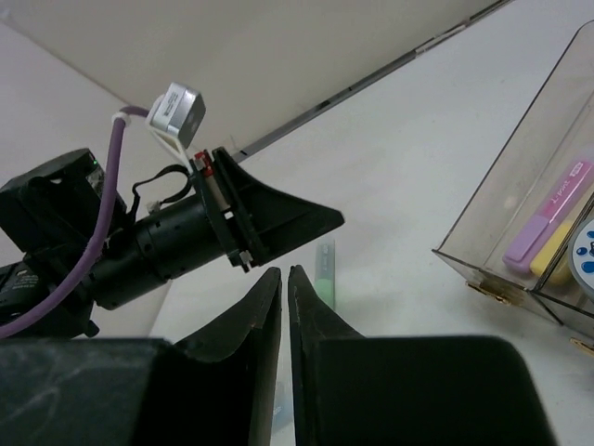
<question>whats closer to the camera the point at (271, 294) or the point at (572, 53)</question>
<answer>The point at (271, 294)</answer>
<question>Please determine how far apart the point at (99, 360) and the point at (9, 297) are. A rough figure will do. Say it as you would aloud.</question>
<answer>Twenty-nine centimetres</answer>
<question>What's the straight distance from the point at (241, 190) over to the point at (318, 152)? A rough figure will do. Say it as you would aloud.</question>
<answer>Thirty-nine centimetres</answer>
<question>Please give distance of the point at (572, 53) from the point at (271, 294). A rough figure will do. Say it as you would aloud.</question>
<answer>Thirty-four centimetres</answer>
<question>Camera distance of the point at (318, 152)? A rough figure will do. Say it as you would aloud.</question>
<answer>Sixty-six centimetres</answer>
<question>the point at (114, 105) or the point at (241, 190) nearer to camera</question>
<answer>The point at (241, 190)</answer>
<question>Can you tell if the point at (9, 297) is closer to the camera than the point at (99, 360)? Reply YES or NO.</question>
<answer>NO</answer>
